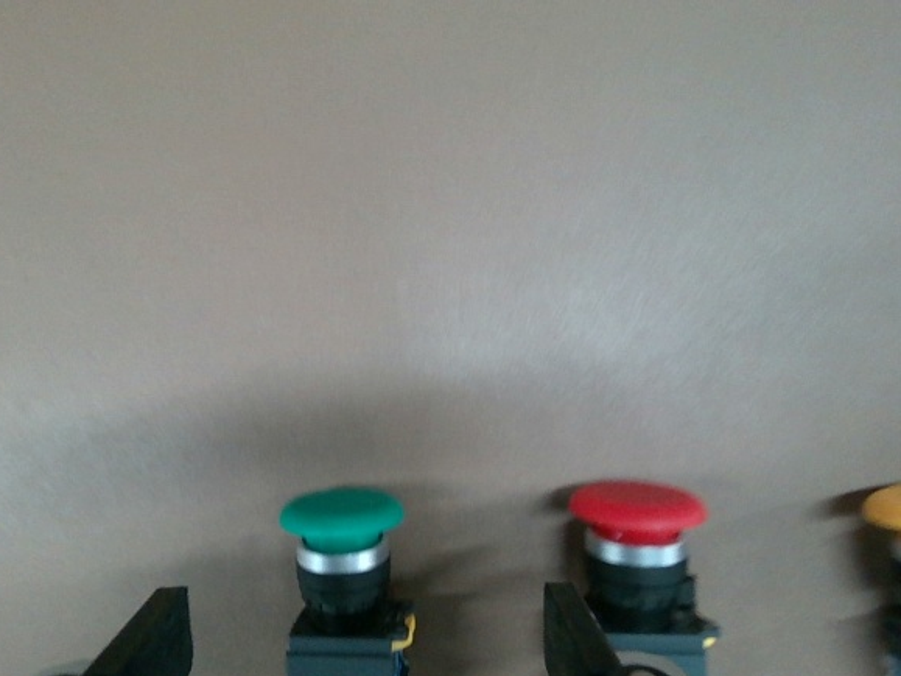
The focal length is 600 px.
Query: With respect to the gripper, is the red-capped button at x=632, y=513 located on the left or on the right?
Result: Easy: right.
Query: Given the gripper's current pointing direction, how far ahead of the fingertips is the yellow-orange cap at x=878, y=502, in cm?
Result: It's 1.6cm.
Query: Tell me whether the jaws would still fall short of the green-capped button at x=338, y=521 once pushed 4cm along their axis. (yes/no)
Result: No.
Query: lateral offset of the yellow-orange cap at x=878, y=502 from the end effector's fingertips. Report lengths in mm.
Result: Around 153mm to the right.
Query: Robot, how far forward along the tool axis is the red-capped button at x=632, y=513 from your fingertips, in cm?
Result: 0.9cm along the approach axis.
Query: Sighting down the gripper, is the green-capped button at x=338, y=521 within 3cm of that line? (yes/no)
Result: Yes.
